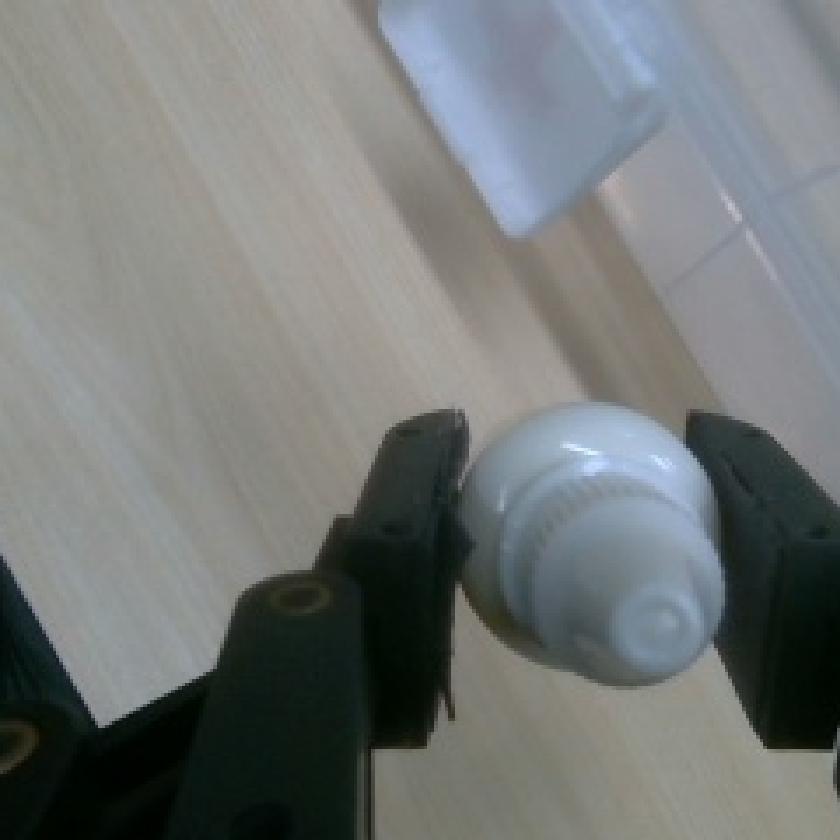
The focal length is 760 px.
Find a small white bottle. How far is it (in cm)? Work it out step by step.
Location: (586, 498)
Edges: (472, 551), (717, 538)
Apparent size = √((717 − 472)² + (551 − 538)²) = 245 px
Real size ≈ 2.6 cm
Distance = focal length × real size ÷ apparent size = 760 × 2.6 ÷ 245 = 8.1 cm
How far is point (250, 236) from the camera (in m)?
0.24
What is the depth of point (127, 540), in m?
0.23
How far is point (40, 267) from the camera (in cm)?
23.4
